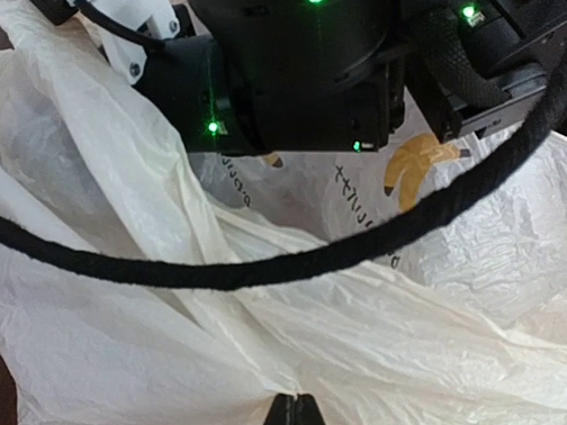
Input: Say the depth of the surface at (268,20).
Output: 76mm from the camera.
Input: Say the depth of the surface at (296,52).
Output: 86mm from the camera.
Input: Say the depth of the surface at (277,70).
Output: 94mm from the camera.
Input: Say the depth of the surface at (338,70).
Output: 94mm from the camera.
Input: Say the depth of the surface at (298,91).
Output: 102mm from the camera.
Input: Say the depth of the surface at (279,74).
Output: 95mm from the camera.
